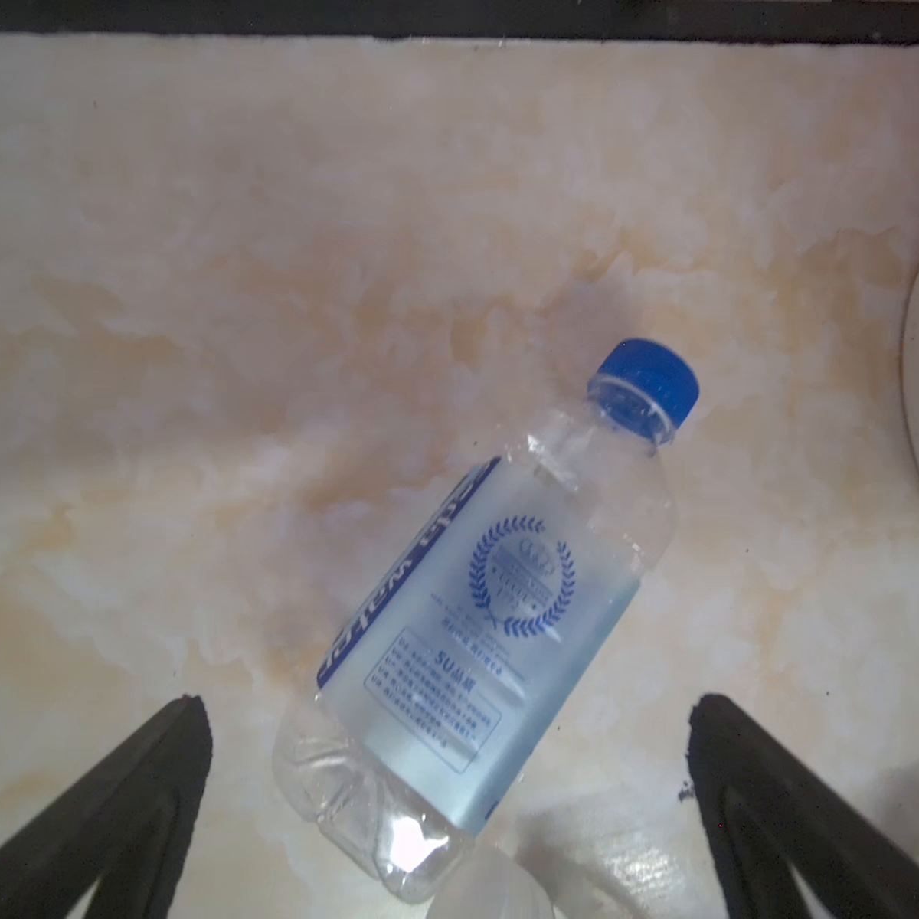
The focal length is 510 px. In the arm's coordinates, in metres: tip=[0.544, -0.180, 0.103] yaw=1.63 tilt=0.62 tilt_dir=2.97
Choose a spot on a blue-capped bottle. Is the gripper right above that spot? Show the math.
Blue-capped bottle: at (495, 606)
Where the gripper would land: (416, 677)
Gap right in the picture: about 0.020 m
Gap up in the picture: about 0.016 m
Picture right, in the arm's axes = (cos(yaw), sin(yaw)) = (cos(1.63), sin(1.63)) = (-0.059, 0.998)
Picture up, in the arm's axes = (-sin(yaw), cos(yaw)) = (-0.998, -0.059)
Move = gap right * picture right + gap up * picture up = 0.020 * (-0.059, 0.998) + 0.016 * (-0.998, -0.059) = (-0.017, 0.019) m
Goal = tip + move = (0.544, -0.180) + (-0.017, 0.019) = (0.527, -0.161) m
Distance to move = sqrt((-0.017)^2 + 0.019^2) = 0.025 m
Lined up (within 0.02 m)? 0.025 >= 0.02, so no
